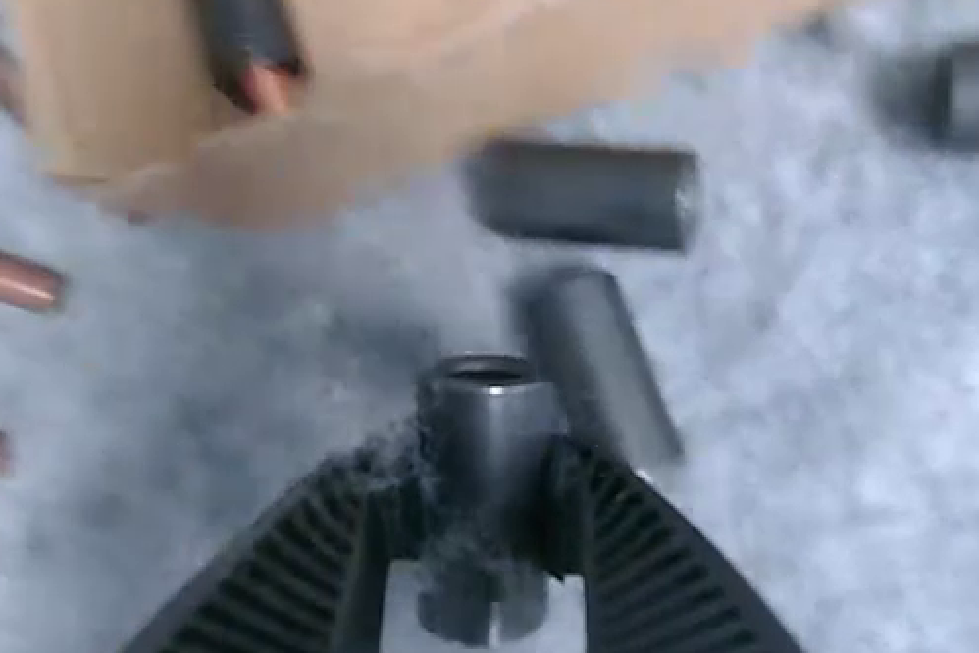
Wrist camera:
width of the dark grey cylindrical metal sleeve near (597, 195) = 1.6 cm.
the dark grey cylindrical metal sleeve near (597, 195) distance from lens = 14.8 cm.
